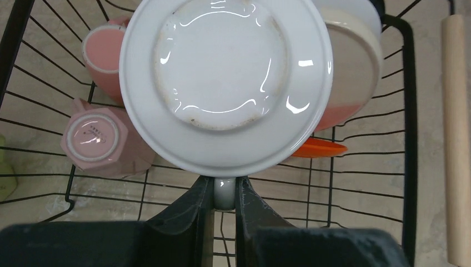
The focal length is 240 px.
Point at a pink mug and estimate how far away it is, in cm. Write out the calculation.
Position in the image: (106, 149)
Edges: (101, 175), (117, 108)
Apparent size = √((117 - 101)² + (175 - 108)²) = 69 px
True size ≈ 7.1 cm
Depth = focal length · true size / apparent size = 240 · 7.1 / 69 = 24.7 cm
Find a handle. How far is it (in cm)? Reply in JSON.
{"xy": [454, 57], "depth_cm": 24.3}
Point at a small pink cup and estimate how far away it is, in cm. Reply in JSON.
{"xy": [102, 43], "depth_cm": 25.1}
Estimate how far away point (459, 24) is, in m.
0.25
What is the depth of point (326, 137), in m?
0.42
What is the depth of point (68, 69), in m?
0.37
